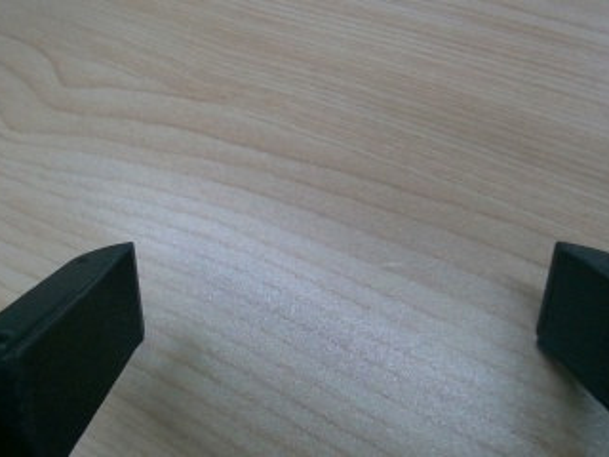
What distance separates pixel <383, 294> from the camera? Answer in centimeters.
10.5 cm
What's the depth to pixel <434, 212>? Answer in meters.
0.114 m
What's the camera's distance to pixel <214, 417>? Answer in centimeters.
9.5 cm
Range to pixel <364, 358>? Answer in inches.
3.9 in
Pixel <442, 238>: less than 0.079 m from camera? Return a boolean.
False
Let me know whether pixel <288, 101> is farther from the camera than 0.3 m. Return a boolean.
False
